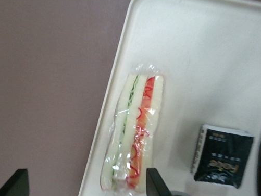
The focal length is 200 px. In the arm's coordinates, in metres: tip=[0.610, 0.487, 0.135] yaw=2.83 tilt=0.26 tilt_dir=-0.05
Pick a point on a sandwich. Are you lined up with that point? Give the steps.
Sandwich: pixel (133, 132)
Where the gripper would land: (111, 134)
Gap right in the picture ≈ 0.026 m
Gap up in the picture ≈ 0.004 m
Picture right, in the arm's axes = (cos(yaw), sin(yaw)) = (cos(2.83), sin(2.83)) = (-0.952, 0.307)
Picture up, in the arm's axes = (-sin(yaw), cos(yaw)) = (-0.307, -0.952)
Move = gap right × picture right + gap up × picture up = 0.026 × (-0.952, 0.307) + 0.004 × (-0.307, -0.952) = (-0.026, 0.004) m
Target = tip + move = (0.610, 0.487) + (-0.026, 0.004) = (0.584, 0.491) m
Length of the move = √((-0.026)² + 0.004²) = 0.026 m
Lined up (within 0.02 m)? 0.026 ≥ 0.02, so no
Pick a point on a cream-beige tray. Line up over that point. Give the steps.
Cream-beige tray: pixel (177, 38)
Where the gripper would land: (111, 134)
Gap right in the picture ≈ 0.074 m
Gap up in the picture ≈ 0.109 m
Picture right, in the arm's axes = (cos(yaw), sin(yaw)) = (cos(2.83), sin(2.83)) = (-0.952, 0.307)
Picture up, in the arm's axes = (-sin(yaw), cos(yaw)) = (-0.307, -0.952)
Move = gap right × picture right + gap up × picture up = 0.074 × (-0.952, 0.307) + 0.109 × (-0.307, -0.952) = (-0.104, -0.081) m
Target = tip + move = (0.610, 0.487) + (-0.104, -0.081) = (0.506, 0.406) m
Length of the move = √((-0.104)² + (-0.081)²) = 0.132 m
Already lined up (within 0.02 m)? 0.132 ≥ 0.02, so no
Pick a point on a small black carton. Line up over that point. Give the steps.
Small black carton: pixel (222, 156)
Where the gripper would land: (111, 134)
Gap right in the picture ≈ 0.131 m
Gap up in the picture ≈ -0.034 m
Picture right, in the arm's axes = (cos(yaw), sin(yaw)) = (cos(2.83), sin(2.83)) = (-0.952, 0.307)
Picture up, in the arm's axes = (-sin(yaw), cos(yaw)) = (-0.307, -0.952)
Move = gap right × picture right + gap up × picture up = 0.131 × (-0.952, 0.307) + (-0.034) × (-0.307, -0.952) = (-0.114, 0.073) m
Target = tip + move = (0.610, 0.487) + (-0.114, 0.073) = (0.496, 0.560) m
Length of the move = √((-0.114)² + 0.073²) = 0.135 m
Already lined up (within 0.02 m)? 0.135 ≥ 0.02, so no
